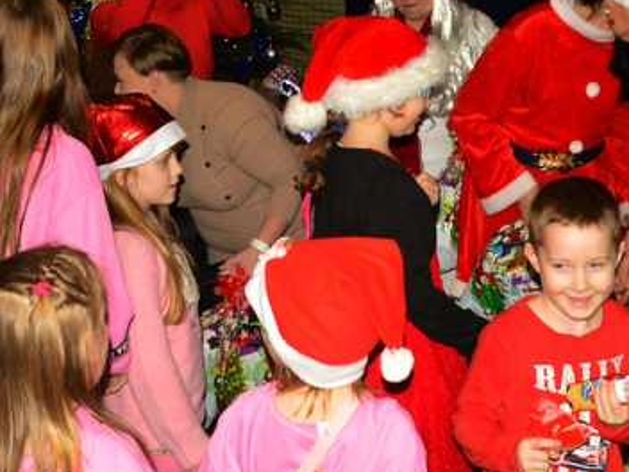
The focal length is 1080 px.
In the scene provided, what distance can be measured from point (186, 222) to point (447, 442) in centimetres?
175

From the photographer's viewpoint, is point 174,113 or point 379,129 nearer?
point 379,129

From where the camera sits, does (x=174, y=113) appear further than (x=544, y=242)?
Yes

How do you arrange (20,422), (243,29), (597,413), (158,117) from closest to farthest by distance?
(20,422) < (597,413) < (158,117) < (243,29)

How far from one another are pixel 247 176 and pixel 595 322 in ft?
5.36

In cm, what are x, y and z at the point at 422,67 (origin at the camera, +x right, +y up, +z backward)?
(30, 46, -292)

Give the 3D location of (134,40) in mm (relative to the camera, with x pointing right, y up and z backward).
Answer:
(-641, 699, -3830)

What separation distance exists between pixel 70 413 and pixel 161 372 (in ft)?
2.14

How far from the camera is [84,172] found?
103 inches

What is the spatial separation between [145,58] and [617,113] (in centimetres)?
168

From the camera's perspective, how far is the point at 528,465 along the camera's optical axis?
2.46m

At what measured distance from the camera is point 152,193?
2.98 meters

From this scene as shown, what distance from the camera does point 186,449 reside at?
9.07 feet

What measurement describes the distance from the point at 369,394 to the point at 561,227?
673 mm

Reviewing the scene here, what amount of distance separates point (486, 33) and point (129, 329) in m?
2.37

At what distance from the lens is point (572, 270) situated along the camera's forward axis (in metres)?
2.58

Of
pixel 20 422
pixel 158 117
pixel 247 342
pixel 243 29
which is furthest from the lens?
pixel 243 29

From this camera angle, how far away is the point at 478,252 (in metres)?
3.84

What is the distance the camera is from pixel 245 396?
7.65 ft

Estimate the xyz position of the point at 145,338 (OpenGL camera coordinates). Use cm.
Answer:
(-42, -25, -270)

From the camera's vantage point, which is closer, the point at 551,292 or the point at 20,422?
the point at 20,422

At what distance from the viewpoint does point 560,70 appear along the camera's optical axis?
11.8 feet

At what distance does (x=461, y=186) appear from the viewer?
3.97 metres
